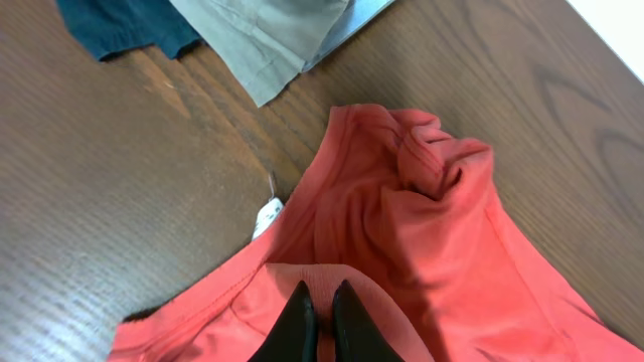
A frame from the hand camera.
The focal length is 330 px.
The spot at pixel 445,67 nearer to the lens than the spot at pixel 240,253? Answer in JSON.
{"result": false}
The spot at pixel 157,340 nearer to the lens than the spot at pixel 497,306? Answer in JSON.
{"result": true}
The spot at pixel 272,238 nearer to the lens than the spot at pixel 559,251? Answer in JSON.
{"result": true}
